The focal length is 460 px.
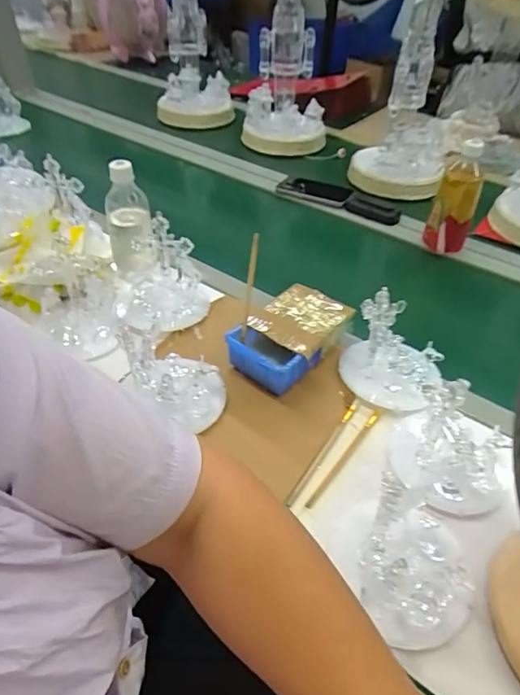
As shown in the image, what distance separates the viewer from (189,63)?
135.3cm

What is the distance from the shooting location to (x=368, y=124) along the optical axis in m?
1.353

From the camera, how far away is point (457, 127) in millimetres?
1179

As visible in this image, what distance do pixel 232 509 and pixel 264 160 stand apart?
104.3 cm

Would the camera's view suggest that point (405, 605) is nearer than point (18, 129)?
Yes

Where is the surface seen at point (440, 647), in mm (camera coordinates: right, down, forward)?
(152, 252, 379)

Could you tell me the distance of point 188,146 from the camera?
125.2 cm

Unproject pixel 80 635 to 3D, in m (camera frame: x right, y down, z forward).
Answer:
(-0.091, 0.145, 0.233)

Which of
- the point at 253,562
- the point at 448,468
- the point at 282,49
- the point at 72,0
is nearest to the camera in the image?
the point at 253,562

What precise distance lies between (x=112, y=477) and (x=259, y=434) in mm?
302

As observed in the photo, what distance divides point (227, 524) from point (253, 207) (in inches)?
35.79

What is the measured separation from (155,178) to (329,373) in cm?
84.0

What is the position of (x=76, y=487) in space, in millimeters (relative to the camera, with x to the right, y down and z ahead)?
(-93, 71, 237)

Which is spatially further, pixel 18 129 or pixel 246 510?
pixel 18 129

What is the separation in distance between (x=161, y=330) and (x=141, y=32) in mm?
1726

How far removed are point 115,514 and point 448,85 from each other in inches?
62.98

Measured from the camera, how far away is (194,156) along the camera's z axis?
119.3 cm

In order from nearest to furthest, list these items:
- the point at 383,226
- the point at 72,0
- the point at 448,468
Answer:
the point at 448,468, the point at 383,226, the point at 72,0

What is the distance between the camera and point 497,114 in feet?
3.872

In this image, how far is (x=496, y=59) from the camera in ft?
3.689

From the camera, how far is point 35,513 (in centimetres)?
23.4

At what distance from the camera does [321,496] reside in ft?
1.563

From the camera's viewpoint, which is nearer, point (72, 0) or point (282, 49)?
point (282, 49)
